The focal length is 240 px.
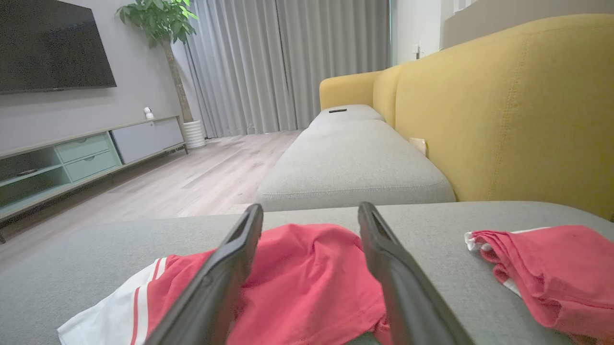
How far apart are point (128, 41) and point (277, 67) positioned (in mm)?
1827

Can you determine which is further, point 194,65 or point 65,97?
point 194,65

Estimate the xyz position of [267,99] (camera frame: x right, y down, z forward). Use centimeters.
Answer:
(-62.7, -144.7, 369.7)

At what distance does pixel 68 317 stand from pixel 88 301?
1.03 inches

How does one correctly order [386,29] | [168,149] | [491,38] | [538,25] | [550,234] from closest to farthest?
1. [550,234]
2. [538,25]
3. [491,38]
4. [168,149]
5. [386,29]

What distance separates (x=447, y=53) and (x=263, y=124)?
3376 mm

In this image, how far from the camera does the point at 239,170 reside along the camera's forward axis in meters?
2.083

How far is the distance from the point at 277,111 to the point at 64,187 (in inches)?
108.46

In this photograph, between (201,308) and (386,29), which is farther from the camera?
(386,29)

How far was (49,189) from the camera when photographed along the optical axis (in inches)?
64.76

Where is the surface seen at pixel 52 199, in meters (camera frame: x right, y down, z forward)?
(-2.227, 0.062, 1.967)

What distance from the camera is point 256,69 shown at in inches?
139.10

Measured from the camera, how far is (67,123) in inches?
78.45

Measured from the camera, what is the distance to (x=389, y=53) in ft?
10.519

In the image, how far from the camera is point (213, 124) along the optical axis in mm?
3985

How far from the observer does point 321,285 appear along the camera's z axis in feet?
0.637

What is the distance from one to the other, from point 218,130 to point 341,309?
4.277m

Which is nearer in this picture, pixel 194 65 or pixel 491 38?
pixel 491 38

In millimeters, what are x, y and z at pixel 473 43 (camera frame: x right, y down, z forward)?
(457, -409, 631)

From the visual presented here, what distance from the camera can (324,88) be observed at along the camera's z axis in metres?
2.780

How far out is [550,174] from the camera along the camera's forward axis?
1.536ft

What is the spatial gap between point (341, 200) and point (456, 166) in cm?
32.9

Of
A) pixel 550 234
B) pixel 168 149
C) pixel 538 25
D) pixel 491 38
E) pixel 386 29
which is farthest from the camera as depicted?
pixel 386 29
